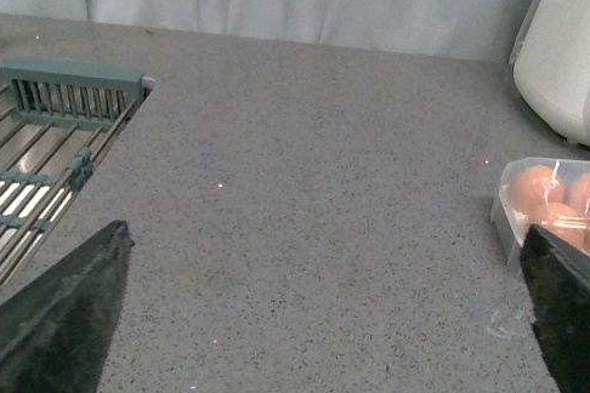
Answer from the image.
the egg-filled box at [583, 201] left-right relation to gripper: right
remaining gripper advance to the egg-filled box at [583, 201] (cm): 23
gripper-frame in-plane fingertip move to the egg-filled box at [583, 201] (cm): right: 23, then down: 16
